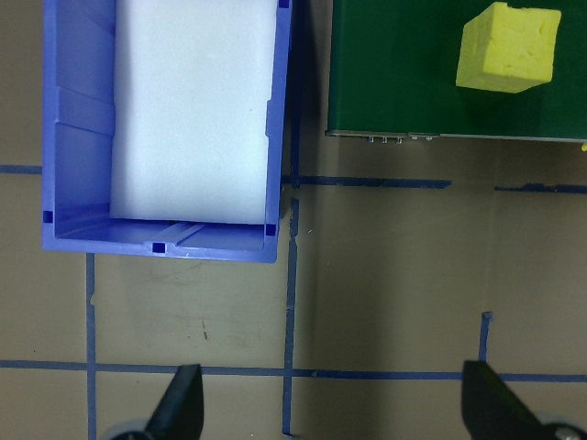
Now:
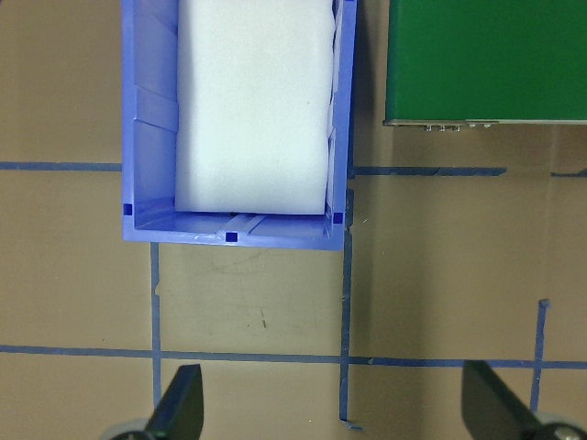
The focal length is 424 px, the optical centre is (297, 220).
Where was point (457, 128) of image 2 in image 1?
[399, 140]
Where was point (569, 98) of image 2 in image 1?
[508, 113]
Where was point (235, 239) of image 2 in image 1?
[162, 250]
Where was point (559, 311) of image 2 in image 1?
[501, 324]
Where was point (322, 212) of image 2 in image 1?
[263, 222]
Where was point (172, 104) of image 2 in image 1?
[107, 106]
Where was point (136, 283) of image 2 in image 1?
[70, 293]
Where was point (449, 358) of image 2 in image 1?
[396, 371]
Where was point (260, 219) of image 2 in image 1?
[198, 228]
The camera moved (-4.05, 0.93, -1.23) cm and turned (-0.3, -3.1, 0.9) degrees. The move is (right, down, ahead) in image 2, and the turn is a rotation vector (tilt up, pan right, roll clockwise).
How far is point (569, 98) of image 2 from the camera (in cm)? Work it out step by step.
Match in image 1: (508, 113)
Lens distortion: small
Without the rotation = (508, 113) rotated by (0.3, 3.1, -0.9) degrees = (536, 104)
Parallax in x = 536 - 569 = -33 px
Pixels from centre = 536 - 297 = 239 px
Depth = (focal length · move right - pixels from centre · move ahead) / parallax = (424 · (-4.05) - 239 · (-1.23)) / (-33) = (-1717.2 - (-293.97)) / (-33) = -1423.23 / (-33) = 43.1 cm
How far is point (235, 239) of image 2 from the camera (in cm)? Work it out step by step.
Match in image 1: (162, 250)
Lens distortion: small
Without the rotation = (162, 250) rotated by (0.3, 3.1, -0.9) degrees = (187, 249)
Parallax in x = 187 - 235 = -48 px
Pixels from centre = 187 - 297 = -110 px
Depth = (focal length · move right - pixels from centre · move ahead) / parallax = (424 · (-4.05) - (-110) · (-1.23)) / (-48) = (-1717.2 - 135.3) / (-48) = -1852.5 / (-48) = 38.6 cm
